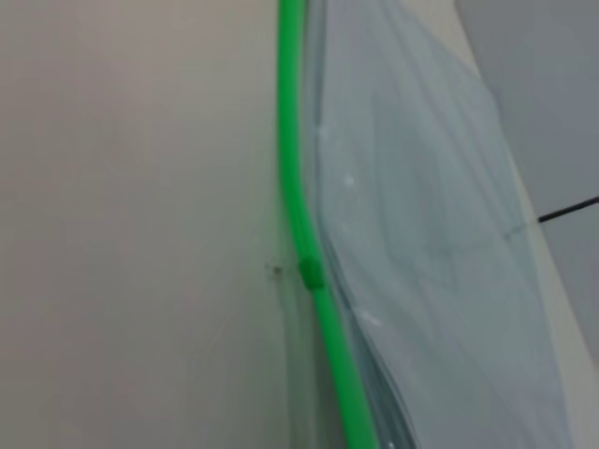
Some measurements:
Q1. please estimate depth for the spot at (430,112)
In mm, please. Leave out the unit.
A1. 348

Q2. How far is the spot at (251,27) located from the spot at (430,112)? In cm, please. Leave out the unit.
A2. 15.1

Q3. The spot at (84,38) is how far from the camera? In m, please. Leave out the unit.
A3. 0.171

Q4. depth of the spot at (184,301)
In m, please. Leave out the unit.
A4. 0.163

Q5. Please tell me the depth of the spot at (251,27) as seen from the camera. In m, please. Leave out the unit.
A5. 0.233

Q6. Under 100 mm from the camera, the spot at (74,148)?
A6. no

